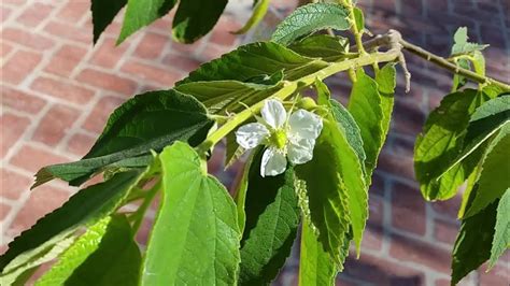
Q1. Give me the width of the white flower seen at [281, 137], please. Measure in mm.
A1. 21 mm

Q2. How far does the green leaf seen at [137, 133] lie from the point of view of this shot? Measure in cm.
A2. 32 cm

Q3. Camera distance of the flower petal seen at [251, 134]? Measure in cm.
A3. 32 cm

